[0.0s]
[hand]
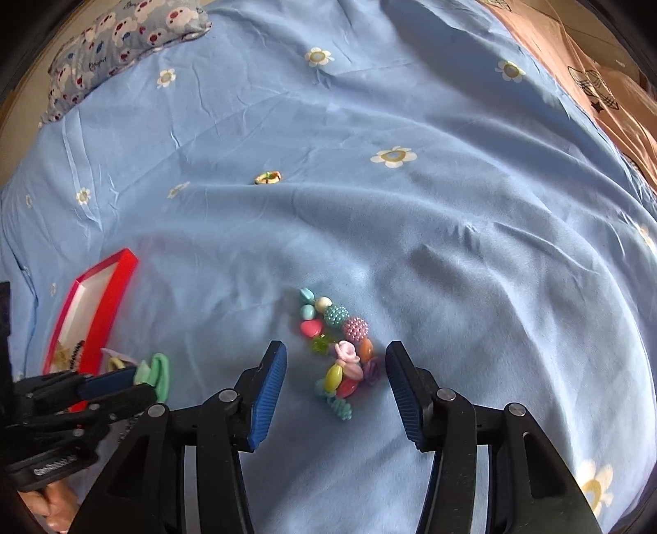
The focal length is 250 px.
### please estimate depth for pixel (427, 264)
14.3 cm.

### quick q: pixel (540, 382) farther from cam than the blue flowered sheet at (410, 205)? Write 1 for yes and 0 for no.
0

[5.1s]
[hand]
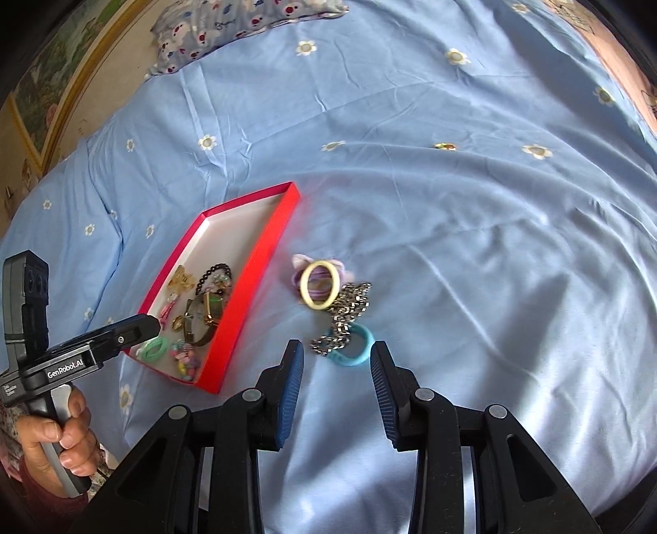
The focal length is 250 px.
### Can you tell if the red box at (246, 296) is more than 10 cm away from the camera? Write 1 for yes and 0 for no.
1

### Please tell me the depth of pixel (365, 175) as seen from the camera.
29.6 cm.

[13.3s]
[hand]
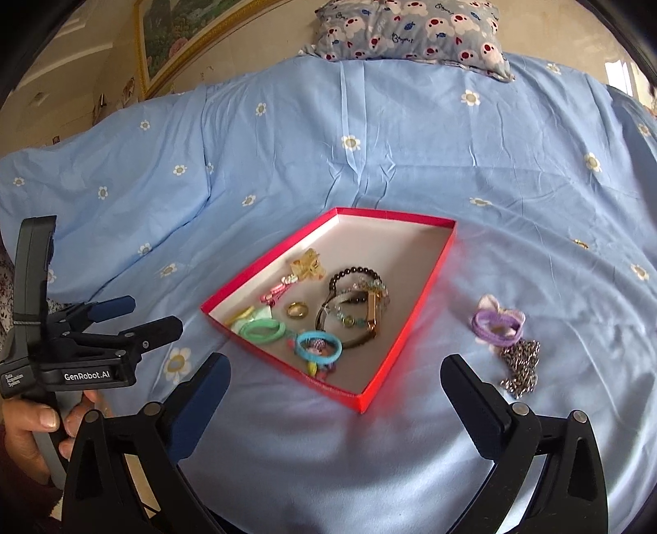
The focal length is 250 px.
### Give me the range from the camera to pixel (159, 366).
23.3 cm.

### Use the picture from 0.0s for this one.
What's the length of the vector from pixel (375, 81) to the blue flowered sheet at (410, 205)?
30.6 cm.

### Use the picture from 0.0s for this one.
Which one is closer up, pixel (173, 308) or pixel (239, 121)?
Pixel (173, 308).

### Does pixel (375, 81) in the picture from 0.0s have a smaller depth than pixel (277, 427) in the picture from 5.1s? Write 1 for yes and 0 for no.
0

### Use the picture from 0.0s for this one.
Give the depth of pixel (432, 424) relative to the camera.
6.6 cm.

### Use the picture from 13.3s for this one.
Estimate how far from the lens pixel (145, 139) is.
63.1 cm.

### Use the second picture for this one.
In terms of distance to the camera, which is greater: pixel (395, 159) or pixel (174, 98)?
Pixel (174, 98).

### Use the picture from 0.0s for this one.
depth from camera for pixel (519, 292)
11.4 cm.

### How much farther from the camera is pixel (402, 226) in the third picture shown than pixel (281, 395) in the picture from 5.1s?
29.5 cm.

